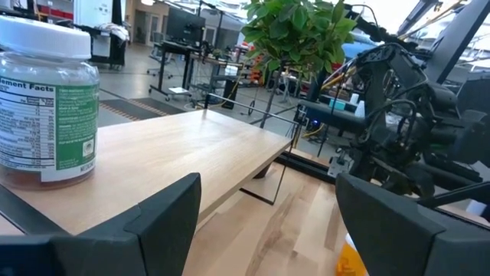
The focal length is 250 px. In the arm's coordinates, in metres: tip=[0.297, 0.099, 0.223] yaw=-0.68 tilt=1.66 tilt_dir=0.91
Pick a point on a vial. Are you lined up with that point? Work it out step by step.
Vial: at (48, 79)
Where the gripper would land if lowered vertically: below the picture
Error right in the picture ≈ -0.145 m
Error up in the picture ≈ 0.062 m
Picture right, in the arm's axes = (cos(yaw), sin(yaw)) = (cos(-0.68), sin(-0.68)) = (0.778, -0.629)
Picture up, in the arm's axes = (-sin(yaw), cos(yaw)) = (0.629, 0.778)
Move = error right × picture right + error up × picture up = -0.145 × (0.778, -0.629) + 0.062 × (0.629, 0.778) = (-0.074, 0.139) m
New position = tip + move = (0.297, 0.099) + (-0.074, 0.139) = (0.223, 0.238) m
Length of the move = √((-0.074)² + 0.139²) = 0.157 m
Lined up (within 0.02 m)? 0.157 ≥ 0.02, so no
